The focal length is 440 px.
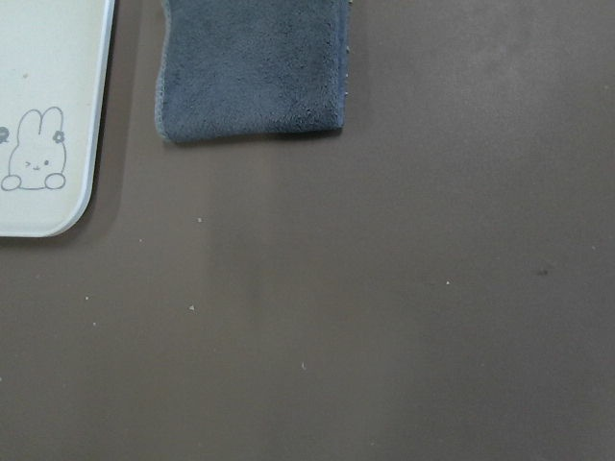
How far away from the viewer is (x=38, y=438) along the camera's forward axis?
0.972ft

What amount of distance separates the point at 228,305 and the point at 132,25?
22.2 cm

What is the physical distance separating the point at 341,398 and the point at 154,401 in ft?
0.39

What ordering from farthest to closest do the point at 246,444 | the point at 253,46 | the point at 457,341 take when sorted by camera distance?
the point at 253,46 → the point at 246,444 → the point at 457,341

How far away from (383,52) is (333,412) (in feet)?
0.70

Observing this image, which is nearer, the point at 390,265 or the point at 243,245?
the point at 390,265

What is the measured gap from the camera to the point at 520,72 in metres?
0.25

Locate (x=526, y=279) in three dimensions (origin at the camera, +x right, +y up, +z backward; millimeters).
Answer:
(113, -26, -230)

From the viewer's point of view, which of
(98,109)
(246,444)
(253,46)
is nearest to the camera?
(246,444)

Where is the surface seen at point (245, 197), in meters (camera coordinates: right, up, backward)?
(-0.040, 0.020, -0.282)

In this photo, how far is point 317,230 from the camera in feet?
0.87

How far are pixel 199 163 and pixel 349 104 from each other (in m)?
0.10

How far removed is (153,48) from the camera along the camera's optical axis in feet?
1.05

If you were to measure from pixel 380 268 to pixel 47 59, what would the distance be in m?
0.30

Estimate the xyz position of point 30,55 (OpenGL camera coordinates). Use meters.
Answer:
(-0.222, 0.139, -0.352)

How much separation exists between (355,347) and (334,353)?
12mm

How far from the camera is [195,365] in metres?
0.27

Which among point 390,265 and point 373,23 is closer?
point 390,265

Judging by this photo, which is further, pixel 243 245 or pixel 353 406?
pixel 243 245

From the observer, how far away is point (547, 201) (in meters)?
0.23

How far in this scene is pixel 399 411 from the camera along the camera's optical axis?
0.24 m

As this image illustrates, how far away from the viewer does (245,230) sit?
10.95 inches

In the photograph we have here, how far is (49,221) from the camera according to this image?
31.8cm
